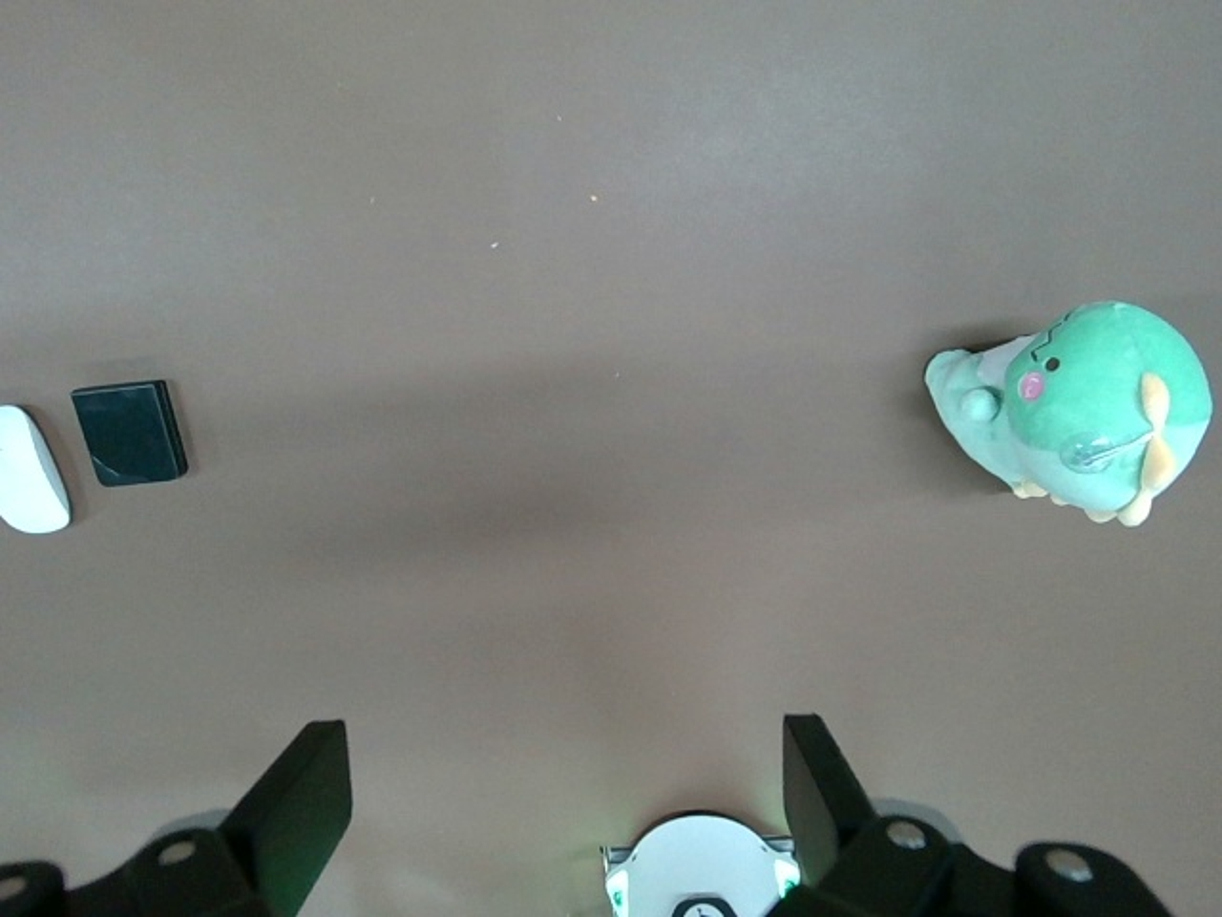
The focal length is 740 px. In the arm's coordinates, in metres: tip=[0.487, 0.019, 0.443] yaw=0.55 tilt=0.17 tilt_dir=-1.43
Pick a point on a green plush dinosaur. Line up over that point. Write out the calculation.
Green plush dinosaur: pixel (1079, 413)
Where the gripper would land: (633, 386)
Gap right in the picture ≈ 0.261 m
Gap up in the picture ≈ 0.012 m (measured parallel to the ground, though from here the point appears below the landing spot)
Picture right, in the arm's axes = (cos(yaw), sin(yaw)) = (cos(0.55), sin(0.55)) = (0.853, 0.523)
Picture up, in the arm's axes = (-sin(yaw), cos(yaw)) = (-0.523, 0.853)
Move = gap right * picture right + gap up * picture up = 0.261 * (0.853, 0.523) + 0.012 * (-0.523, 0.853) = (0.216, 0.147) m
New position = tip + move = (0.487, 0.019) + (0.216, 0.147) = (0.703, 0.166) m
Length of the move = sqrt(0.216^2 + 0.147^2) = 0.261 m
Lined up already (within 0.02 m)? 0.261 >= 0.02, so no
